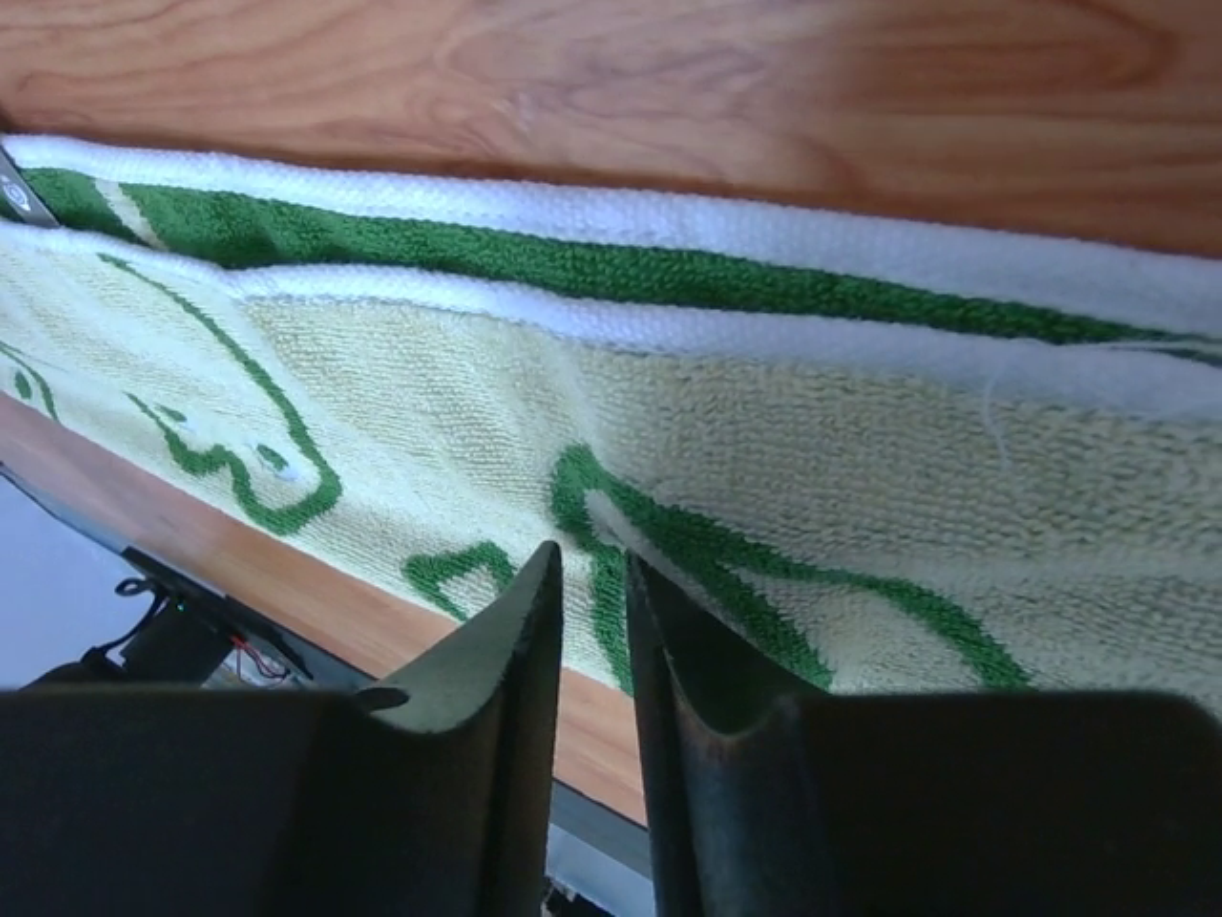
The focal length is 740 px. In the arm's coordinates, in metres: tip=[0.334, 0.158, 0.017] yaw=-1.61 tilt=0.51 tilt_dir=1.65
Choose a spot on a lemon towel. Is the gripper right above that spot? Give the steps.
Lemon towel: at (919, 449)
Where the gripper would land: (597, 556)
Offset right in the picture ≈ 0.043 m
Offset up in the picture ≈ 0.065 m
Picture right, in the arm's axes = (cos(yaw), sin(yaw)) = (cos(-1.61), sin(-1.61)) = (-0.039, -0.999)
Picture up, in the arm's axes = (-sin(yaw), cos(yaw)) = (0.999, -0.039)
Move = offset right · picture right + offset up · picture up = 0.043 · (-0.039, -0.999) + 0.065 · (0.999, -0.039) = (0.063, -0.045) m
Goal = tip + move = (0.334, 0.158) + (0.063, -0.045) = (0.397, 0.113) m
Length of the move = √(0.063² + (-0.045)²) = 0.077 m
Lined up (within 0.02 m)? 0.077 ≥ 0.02, so no
